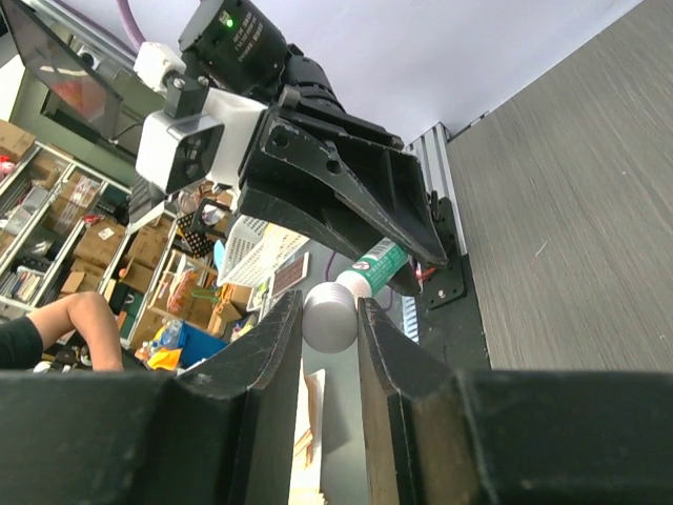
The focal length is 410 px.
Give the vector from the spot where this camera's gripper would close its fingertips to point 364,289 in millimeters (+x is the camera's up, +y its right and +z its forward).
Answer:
(0, 15, 46)

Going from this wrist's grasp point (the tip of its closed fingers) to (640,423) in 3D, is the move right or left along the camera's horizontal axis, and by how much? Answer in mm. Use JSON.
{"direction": "right", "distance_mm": 27}

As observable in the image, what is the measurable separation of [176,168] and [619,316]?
43.3cm

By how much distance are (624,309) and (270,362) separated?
0.449 metres

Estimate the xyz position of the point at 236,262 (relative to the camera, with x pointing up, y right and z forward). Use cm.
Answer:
(-3.0, -29.3, 118.5)

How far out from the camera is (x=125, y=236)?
4.134 meters

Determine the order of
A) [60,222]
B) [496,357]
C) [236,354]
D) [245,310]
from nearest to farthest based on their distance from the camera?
[236,354]
[496,357]
[245,310]
[60,222]

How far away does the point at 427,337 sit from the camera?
590 mm

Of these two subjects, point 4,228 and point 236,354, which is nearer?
point 236,354

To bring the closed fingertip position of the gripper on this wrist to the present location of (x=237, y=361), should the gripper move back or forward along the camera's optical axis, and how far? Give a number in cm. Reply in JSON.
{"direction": "back", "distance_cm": 6.6}

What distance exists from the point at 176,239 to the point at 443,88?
12.119 ft

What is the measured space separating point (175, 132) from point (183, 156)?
15 mm

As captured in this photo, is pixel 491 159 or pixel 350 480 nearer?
pixel 350 480

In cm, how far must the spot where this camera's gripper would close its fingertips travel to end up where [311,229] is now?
11.5

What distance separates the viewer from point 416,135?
842mm

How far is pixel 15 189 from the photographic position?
3.988 meters

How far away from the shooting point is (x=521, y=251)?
54.1 cm

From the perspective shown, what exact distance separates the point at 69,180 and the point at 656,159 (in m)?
4.928

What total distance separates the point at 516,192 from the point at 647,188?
0.166 m

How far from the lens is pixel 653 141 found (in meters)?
0.472

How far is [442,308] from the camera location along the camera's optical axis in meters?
0.596

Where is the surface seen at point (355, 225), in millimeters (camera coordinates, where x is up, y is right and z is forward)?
(17, 11, 264)

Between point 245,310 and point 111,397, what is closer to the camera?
point 111,397

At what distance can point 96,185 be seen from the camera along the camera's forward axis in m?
4.323

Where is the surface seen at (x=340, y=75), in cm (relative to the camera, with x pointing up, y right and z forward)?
(32.3, 0.4, 74.9)

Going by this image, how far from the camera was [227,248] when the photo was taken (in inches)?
46.95

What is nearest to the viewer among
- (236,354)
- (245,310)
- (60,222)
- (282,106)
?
(236,354)
